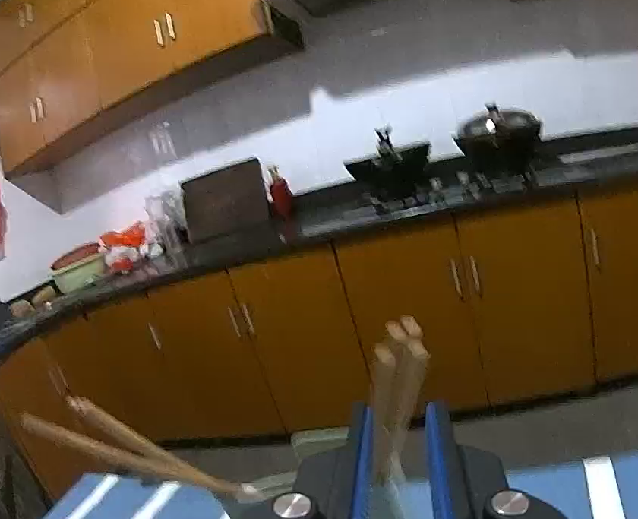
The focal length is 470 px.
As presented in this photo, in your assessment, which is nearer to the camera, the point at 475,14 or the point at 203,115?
the point at 475,14

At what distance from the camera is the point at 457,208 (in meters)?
1.301

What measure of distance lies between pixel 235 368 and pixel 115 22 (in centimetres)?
150.6

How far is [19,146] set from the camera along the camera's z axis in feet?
6.433

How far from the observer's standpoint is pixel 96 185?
2.308m

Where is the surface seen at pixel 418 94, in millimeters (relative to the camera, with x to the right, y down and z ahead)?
(378, -671, 1775)

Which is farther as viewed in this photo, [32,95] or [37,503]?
[32,95]

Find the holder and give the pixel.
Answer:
(317,438)

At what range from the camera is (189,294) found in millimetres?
1612

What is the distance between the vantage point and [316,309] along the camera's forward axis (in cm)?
150.1

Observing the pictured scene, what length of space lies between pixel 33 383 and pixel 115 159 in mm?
1223

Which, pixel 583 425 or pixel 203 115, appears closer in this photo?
pixel 583 425

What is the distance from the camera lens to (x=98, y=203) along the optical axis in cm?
232.7

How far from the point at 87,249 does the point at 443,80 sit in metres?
1.817

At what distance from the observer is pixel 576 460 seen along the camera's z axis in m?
1.103

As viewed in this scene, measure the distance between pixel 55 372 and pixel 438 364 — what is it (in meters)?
1.431

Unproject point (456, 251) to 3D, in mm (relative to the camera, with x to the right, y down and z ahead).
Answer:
(404, -25, 1335)

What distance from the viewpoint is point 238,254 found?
154.3 centimetres
